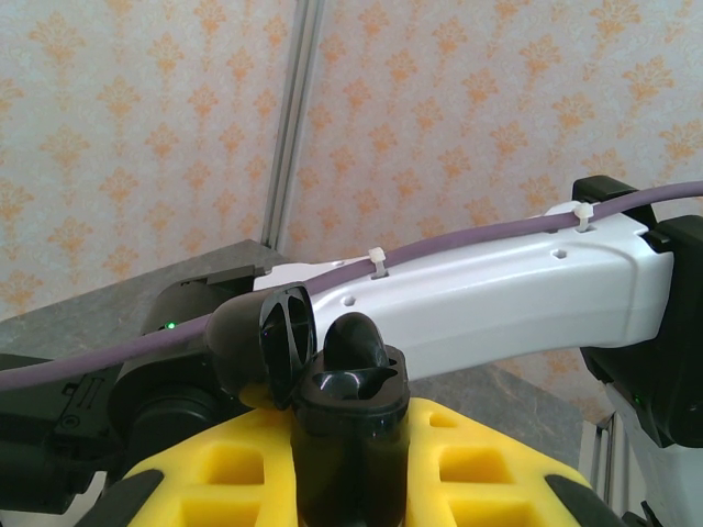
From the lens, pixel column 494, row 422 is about 0.60 m away.
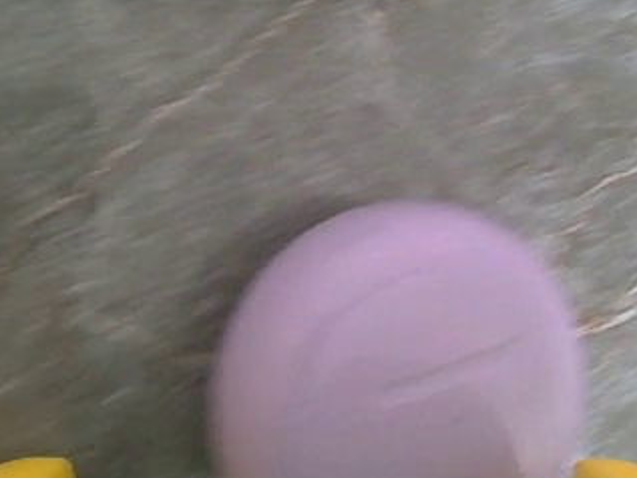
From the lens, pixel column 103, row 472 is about 0.10 m away.
